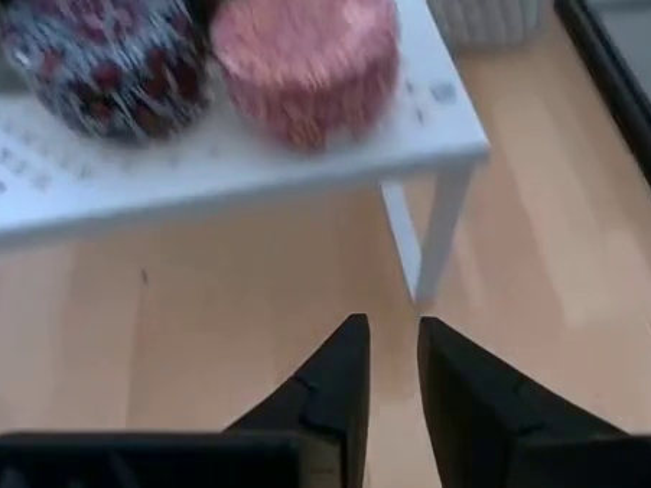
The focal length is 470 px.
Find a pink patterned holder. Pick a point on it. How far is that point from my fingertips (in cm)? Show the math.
Where the fingertips would meet: at (399, 339), depth ≈ 10.9 cm
Pink patterned holder: at (306, 51), depth ≈ 14.5 cm
Forward = object depth − fingertip depth = 14.5 − 10.9 = 3.6 cm
Right of the fingertips ≈ -2.5 cm
Down from the fingertips ≈ -8.3 cm
Total distance = √(forward² + right² + down²) = √(3.6² + (-2.5)² + (-8.3)²) = 9.4 cm
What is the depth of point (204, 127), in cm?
18.2
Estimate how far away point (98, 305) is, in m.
0.316
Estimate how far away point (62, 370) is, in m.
0.296
